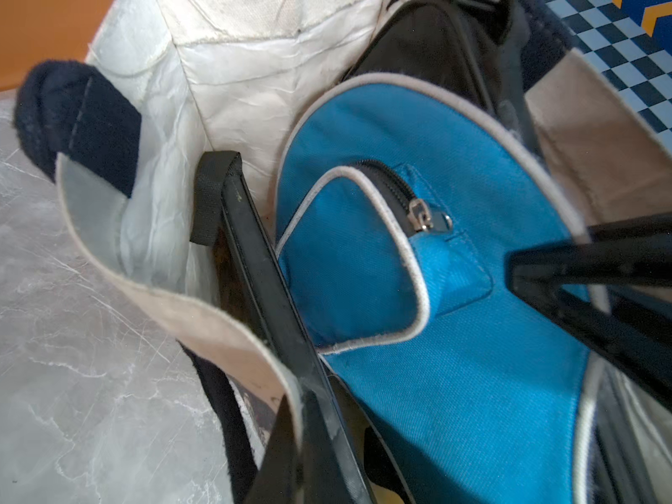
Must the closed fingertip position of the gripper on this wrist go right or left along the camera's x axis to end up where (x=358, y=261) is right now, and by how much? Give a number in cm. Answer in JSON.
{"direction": "right", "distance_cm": 2.3}

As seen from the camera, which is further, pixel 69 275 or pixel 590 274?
pixel 69 275

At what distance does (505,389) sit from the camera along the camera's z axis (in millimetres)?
130

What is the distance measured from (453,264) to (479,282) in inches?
0.53

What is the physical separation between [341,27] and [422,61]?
0.049 metres

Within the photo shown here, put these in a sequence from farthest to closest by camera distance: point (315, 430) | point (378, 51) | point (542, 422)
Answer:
point (378, 51) > point (542, 422) > point (315, 430)

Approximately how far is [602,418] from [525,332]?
0.127 ft

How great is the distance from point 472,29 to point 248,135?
13.7 centimetres

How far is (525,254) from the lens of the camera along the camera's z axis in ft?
0.376

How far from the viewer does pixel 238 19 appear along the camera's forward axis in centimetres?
13.7

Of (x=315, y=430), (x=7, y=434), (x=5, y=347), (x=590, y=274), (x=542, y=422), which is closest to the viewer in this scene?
(x=315, y=430)

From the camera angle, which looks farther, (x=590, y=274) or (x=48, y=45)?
(x=48, y=45)

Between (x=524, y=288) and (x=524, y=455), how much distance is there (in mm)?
68

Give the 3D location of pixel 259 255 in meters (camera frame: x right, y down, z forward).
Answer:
(-0.045, 0.002, 0.158)

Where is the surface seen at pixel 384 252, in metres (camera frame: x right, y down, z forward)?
(0.022, 0.000, 0.141)

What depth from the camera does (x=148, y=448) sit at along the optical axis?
0.257 meters

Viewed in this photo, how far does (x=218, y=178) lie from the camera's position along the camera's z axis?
0.547ft

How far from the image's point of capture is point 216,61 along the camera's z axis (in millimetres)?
151

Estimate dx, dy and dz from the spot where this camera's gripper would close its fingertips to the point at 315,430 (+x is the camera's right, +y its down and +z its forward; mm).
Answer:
(6, -5, -20)

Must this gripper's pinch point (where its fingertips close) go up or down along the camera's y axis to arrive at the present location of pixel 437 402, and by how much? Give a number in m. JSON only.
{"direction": "down", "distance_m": 0.020}

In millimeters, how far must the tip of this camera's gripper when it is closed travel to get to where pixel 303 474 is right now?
30

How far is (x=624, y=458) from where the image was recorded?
0.126 m

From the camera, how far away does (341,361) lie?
17.5 centimetres

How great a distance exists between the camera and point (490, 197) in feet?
0.399

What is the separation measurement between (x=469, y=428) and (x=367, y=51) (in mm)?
187

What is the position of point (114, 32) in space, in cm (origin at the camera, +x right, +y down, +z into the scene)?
(-9.1, -8.5, 10.4)

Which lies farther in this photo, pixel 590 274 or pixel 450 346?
pixel 450 346
